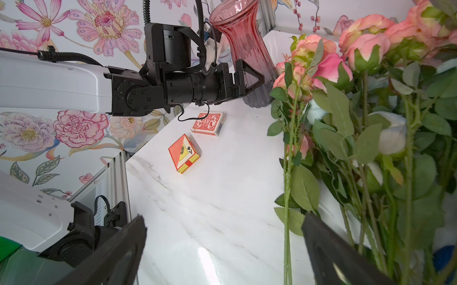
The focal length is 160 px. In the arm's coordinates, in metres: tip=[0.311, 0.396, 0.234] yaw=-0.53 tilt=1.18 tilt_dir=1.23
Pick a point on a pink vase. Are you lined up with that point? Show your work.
Pink vase: at (232, 18)
Going straight down, the gripper lands at: (281, 256)
Offset right in the image: about 0.016 m, after correcting for the viewing angle (in raw pixels, the point is left of the landing spot)
Offset up in the image: about 0.301 m
Image right, in the arm's axes = (cos(yaw), sin(yaw)) = (cos(-0.53), sin(-0.53)) = (0.863, -0.506)
Image up, in the arm's axes = (-sin(yaw), cos(yaw)) = (0.506, 0.863)
Move = offset right * image right + offset up * image up = 0.016 * (0.863, -0.506) + 0.301 * (0.506, 0.863) = (0.166, 0.252) m
Goal = tip + move = (0.311, 0.396) + (0.166, 0.252) = (0.477, 0.648) m
Length of the move = sqrt(0.166^2 + 0.252^2) = 0.302 m
Lined up (within 0.02 m)? 0.302 >= 0.02, so no
